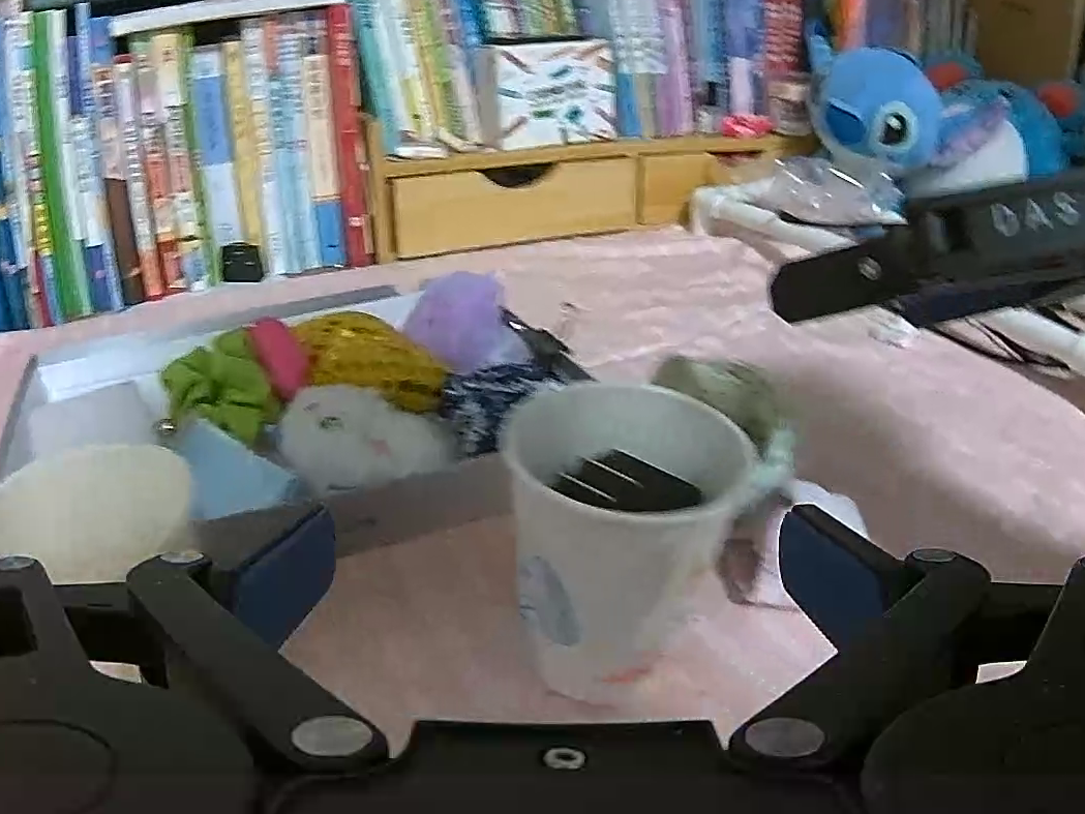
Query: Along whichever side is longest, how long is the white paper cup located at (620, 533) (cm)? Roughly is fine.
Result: 10 centimeters
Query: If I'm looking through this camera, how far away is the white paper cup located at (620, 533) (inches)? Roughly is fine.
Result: 8 inches
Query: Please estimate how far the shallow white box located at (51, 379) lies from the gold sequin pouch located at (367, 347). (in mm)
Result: 223 millimeters
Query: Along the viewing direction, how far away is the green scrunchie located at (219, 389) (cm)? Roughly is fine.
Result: 36 centimeters
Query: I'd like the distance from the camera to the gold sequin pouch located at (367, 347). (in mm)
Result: 391 millimeters
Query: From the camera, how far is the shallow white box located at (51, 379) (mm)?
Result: 408 millimeters
